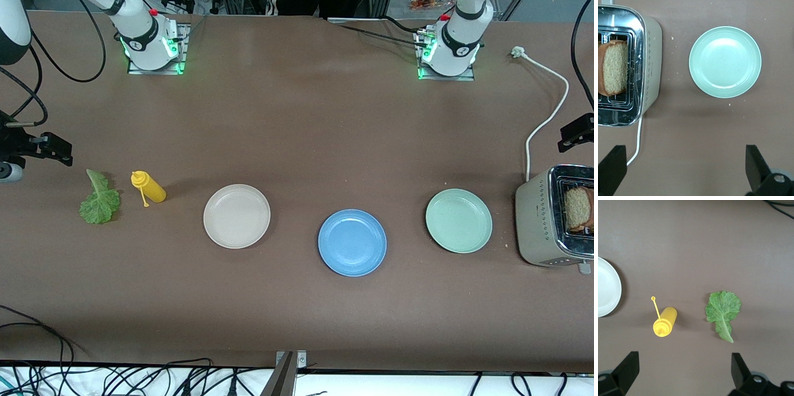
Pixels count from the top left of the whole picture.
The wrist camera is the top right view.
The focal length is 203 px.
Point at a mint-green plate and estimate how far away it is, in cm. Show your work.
Position in the image: (725, 62)
Edges: (699, 88), (751, 36)
Span in pixels = √((751 - 699)² + (88 - 36)²) = 74 px
Actual span ≈ 20.0 cm
Depth = focal length × actual span / span in pixels = 203 × 20.0 / 74 = 54.9 cm
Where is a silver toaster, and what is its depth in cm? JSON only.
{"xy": [650, 66], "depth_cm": 45.3}
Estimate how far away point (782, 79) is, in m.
0.583
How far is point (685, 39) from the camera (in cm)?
57.3
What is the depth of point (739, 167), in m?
0.625
